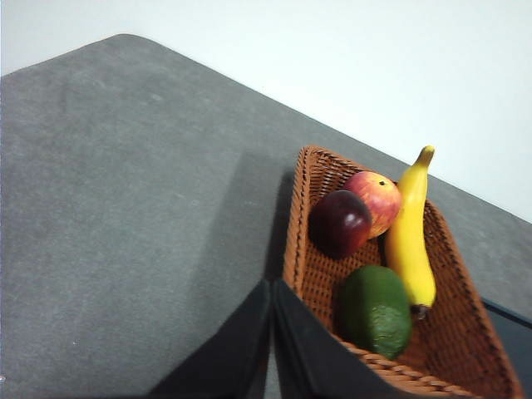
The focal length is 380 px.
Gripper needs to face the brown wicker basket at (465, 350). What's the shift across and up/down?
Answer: Right 16.4 cm; down 16.3 cm.
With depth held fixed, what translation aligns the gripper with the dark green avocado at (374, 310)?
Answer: Right 7.7 cm; down 10.9 cm.
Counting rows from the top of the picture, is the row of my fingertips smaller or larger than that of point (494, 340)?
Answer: Smaller.
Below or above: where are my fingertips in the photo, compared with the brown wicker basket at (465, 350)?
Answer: Above.
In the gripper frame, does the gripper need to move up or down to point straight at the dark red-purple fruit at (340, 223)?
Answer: Down.
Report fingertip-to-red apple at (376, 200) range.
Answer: Approx. 30.7 cm.
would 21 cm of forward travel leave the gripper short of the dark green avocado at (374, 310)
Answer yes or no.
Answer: No.
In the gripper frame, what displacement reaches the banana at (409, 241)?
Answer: Right 14.7 cm; down 11.4 cm; forward 26.2 cm.
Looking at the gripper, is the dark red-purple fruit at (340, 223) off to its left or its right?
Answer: Right.
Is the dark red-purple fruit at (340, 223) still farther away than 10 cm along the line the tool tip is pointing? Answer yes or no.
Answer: Yes.
